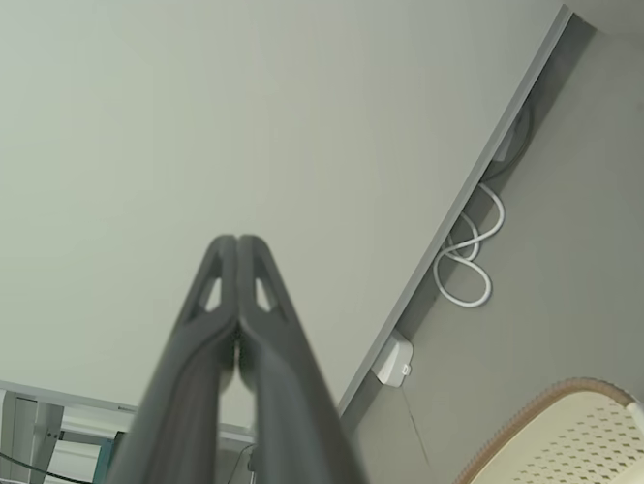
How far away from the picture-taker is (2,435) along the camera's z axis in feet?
2.891

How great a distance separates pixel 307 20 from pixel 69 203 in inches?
17.48

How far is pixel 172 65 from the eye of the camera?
2.014 ft

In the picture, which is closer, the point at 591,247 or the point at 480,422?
the point at 591,247

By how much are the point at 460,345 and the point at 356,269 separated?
0.698 feet

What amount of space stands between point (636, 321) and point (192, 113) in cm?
60.4

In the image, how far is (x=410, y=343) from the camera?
981mm

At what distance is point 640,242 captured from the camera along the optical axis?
0.602 meters

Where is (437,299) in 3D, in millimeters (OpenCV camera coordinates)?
(212, 106, 939)

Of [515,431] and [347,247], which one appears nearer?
[515,431]

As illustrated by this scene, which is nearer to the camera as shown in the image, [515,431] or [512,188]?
[515,431]

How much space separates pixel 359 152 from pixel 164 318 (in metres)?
0.446

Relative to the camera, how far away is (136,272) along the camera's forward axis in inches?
30.24

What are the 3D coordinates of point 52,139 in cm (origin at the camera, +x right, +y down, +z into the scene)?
(-38.9, -14.9, 62.8)

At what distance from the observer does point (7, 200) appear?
25.96 inches

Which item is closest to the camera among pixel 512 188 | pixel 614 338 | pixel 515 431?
pixel 515 431

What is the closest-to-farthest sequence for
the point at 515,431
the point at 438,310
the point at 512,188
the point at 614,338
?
the point at 515,431, the point at 614,338, the point at 512,188, the point at 438,310

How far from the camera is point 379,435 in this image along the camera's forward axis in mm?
1011

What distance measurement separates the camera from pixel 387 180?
77.0 centimetres

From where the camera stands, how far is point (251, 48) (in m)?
0.624

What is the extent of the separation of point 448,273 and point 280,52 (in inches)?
20.19

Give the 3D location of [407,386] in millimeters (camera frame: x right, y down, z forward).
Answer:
(160, 278, 962)

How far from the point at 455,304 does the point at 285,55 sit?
1.717ft
